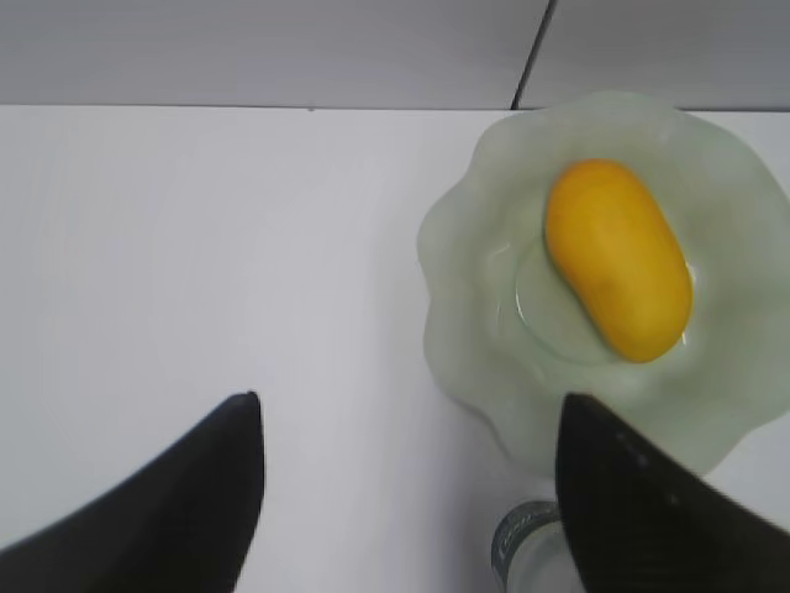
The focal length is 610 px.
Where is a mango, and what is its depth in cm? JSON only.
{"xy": [612, 246], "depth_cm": 33.8}
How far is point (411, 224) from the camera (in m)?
0.390
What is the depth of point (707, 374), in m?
0.338
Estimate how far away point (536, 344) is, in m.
0.370
